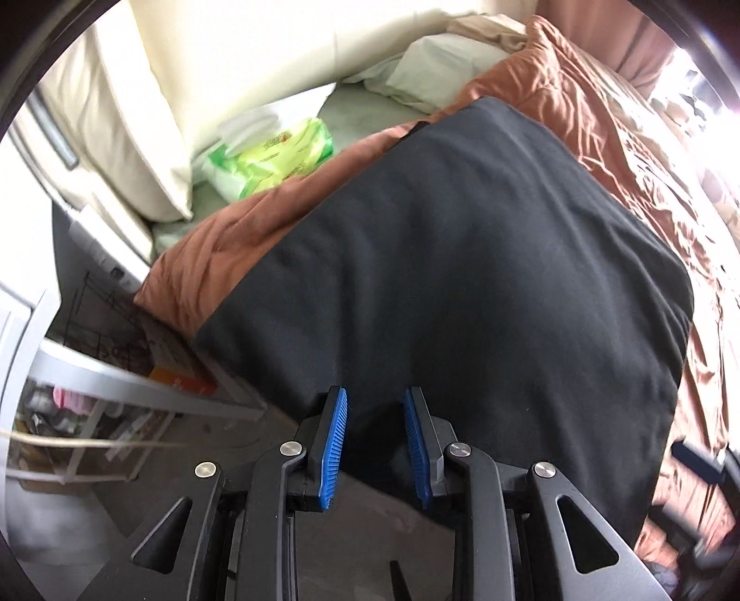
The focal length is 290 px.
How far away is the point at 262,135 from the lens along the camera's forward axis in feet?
0.709

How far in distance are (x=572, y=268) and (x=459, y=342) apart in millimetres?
102

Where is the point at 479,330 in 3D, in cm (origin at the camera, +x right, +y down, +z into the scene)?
(5.1, 0.4, 12.8)

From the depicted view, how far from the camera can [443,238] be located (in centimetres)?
14.6

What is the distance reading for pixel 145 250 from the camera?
22.1 cm

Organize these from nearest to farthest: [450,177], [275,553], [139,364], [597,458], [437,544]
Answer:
[275,553] → [597,458] → [450,177] → [139,364] → [437,544]

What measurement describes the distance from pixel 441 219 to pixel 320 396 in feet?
0.368

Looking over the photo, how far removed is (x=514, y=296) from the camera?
0.133m

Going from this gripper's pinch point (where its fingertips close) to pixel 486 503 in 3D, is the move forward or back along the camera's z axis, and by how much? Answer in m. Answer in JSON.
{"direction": "back", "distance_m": 0.078}

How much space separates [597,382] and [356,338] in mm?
136

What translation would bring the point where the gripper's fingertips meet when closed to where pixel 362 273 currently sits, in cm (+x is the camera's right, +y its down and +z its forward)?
(-0.4, -5.8, 0.5)

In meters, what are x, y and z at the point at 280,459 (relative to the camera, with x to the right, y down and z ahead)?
(-0.025, 0.038, 0.070)

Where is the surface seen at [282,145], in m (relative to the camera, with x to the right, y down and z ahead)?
(-0.094, -0.184, 0.248)

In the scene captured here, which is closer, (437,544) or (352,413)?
(352,413)

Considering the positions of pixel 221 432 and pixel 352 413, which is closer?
pixel 352 413

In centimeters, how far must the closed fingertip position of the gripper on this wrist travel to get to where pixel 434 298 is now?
5.5

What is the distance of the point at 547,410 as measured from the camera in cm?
11.1

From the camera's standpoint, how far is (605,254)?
0.530 ft

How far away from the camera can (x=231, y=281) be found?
8.36 inches

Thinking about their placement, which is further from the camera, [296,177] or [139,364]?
[139,364]

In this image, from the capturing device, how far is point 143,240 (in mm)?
218

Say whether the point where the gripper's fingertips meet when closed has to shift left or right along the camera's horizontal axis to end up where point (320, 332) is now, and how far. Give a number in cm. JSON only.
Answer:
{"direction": "left", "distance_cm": 2.2}

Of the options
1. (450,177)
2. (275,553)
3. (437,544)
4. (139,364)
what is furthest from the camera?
(437,544)

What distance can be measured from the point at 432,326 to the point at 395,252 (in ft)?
0.140

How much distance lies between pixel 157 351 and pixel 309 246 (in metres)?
0.479

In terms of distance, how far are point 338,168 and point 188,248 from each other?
0.519ft

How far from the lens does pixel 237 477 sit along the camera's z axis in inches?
2.56
